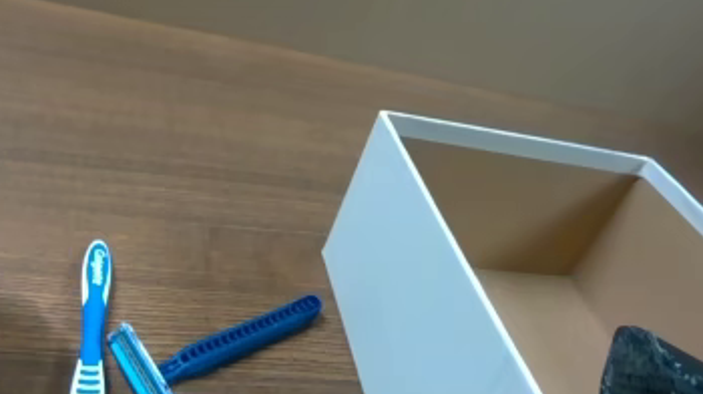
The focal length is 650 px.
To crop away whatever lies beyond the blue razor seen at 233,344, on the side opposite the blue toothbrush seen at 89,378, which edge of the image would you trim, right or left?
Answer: right
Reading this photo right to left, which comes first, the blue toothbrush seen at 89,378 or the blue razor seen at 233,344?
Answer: the blue razor
